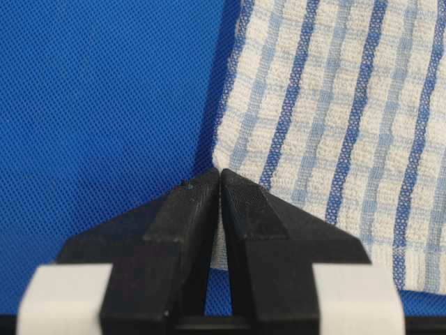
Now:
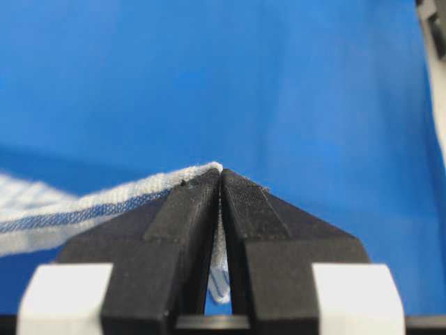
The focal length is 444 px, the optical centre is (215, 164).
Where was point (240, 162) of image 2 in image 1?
out of view
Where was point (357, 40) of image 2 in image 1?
out of view
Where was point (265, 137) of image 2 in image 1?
out of view
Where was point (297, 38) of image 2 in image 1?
out of view
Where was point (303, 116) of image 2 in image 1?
out of view
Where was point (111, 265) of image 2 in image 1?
on the gripper
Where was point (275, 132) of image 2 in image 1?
out of view
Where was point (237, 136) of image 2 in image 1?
out of view
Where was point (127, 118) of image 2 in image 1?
out of view
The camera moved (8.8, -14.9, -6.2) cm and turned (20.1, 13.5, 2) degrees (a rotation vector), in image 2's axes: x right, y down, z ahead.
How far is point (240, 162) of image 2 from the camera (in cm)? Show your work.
Match in image 1: out of view, so can't triangulate
Estimated depth ≈ 37.6 cm
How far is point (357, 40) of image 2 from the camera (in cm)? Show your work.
Match in image 1: out of view, so can't triangulate
Estimated depth ≈ 47.6 cm
